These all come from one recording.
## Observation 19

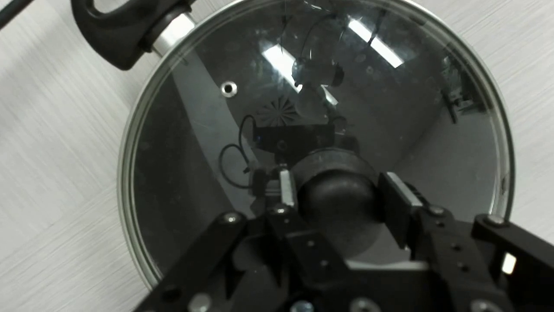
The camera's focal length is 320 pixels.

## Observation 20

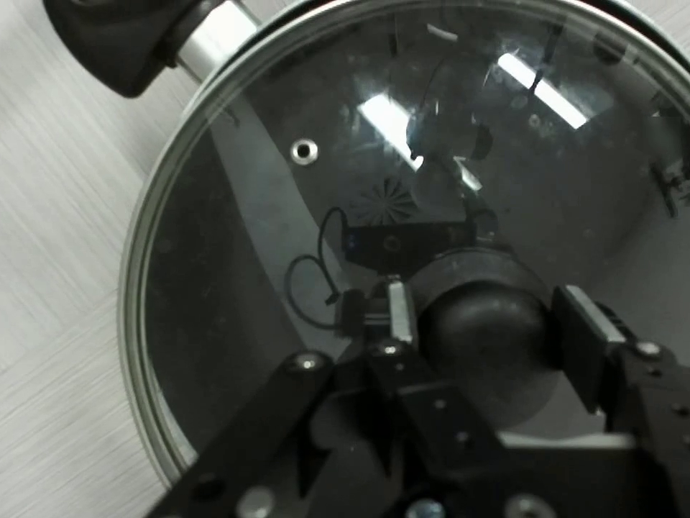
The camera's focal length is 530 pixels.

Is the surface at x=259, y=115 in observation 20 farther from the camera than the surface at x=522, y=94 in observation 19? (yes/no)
no
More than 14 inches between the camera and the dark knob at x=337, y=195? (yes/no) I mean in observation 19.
no
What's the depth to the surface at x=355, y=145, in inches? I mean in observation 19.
8.1 inches
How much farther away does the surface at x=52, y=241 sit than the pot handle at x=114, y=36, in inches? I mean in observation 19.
5.1 inches
